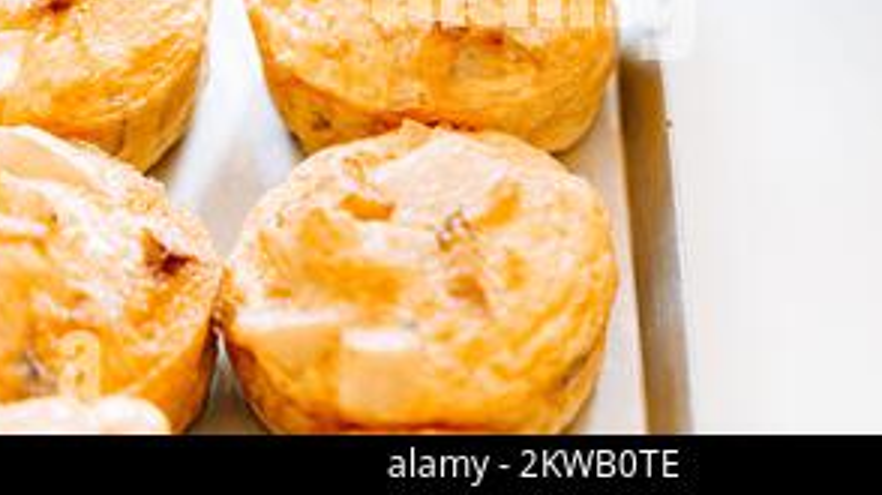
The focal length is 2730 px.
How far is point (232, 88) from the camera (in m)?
0.628
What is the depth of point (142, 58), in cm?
58.8
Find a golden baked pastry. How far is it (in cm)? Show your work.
Pixel: (421, 289)
Edge pixels: (220, 313), (613, 265)
Apparent size = √((613 − 220)² + (313 − 265)²) = 396 px
Physical size ≈ 7.8 cm
Depth = focal length × physical size ÷ apparent size = 2730 × 7.8 ÷ 396 = 53.8 cm
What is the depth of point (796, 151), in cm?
62.3
